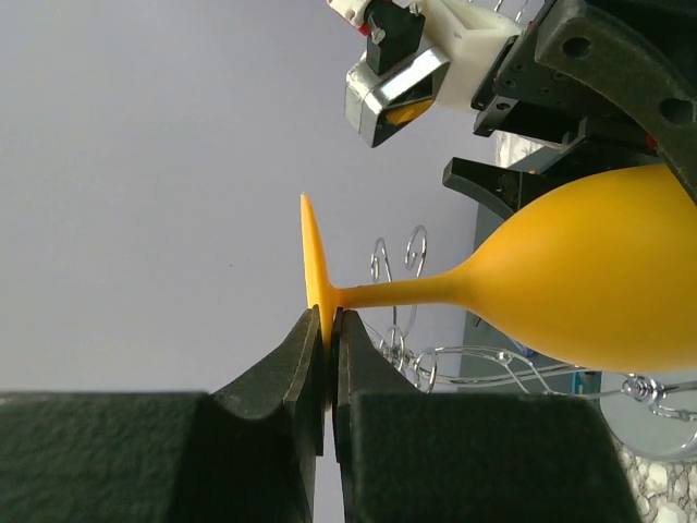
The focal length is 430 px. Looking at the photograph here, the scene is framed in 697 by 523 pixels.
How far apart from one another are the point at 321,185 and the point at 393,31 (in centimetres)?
65.5

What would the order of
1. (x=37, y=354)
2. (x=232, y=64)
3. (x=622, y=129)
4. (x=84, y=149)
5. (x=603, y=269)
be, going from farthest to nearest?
1. (x=232, y=64)
2. (x=84, y=149)
3. (x=37, y=354)
4. (x=622, y=129)
5. (x=603, y=269)

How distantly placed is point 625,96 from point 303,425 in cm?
12.8

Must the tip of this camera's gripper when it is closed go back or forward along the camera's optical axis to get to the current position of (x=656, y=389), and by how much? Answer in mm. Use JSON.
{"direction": "forward", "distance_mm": 302}

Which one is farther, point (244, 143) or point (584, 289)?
point (244, 143)

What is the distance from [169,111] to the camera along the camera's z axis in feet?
2.501

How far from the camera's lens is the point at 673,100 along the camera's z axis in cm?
12.1

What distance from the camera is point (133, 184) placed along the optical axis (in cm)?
72.8

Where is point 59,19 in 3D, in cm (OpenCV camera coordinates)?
(-50.7, -42.9, 73.2)

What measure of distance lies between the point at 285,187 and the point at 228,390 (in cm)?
74.3

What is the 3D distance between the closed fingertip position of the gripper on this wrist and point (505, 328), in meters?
0.064

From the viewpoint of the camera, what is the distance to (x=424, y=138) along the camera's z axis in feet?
2.924

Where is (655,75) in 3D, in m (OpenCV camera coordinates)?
(0.082, -0.052, 0.115)

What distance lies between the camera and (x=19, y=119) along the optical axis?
69.4 centimetres

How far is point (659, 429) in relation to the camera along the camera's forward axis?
0.440 m

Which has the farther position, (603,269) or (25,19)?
(25,19)

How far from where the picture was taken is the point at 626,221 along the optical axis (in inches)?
5.22

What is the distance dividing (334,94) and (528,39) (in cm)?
76.0

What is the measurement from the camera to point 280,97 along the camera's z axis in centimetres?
82.3

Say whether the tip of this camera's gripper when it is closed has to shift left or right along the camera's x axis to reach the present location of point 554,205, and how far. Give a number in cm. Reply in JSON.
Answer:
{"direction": "right", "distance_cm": 7.7}

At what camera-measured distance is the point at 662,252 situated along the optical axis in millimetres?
129

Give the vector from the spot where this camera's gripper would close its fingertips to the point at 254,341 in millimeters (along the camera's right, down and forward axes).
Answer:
(-162, 110, 587)

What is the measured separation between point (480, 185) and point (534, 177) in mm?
30

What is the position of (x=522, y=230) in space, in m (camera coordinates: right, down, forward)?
(0.059, -0.013, 0.148)

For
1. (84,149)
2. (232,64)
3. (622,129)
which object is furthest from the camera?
(232,64)

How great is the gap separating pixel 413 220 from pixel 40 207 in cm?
64.8

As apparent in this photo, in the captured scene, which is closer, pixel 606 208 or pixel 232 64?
pixel 606 208
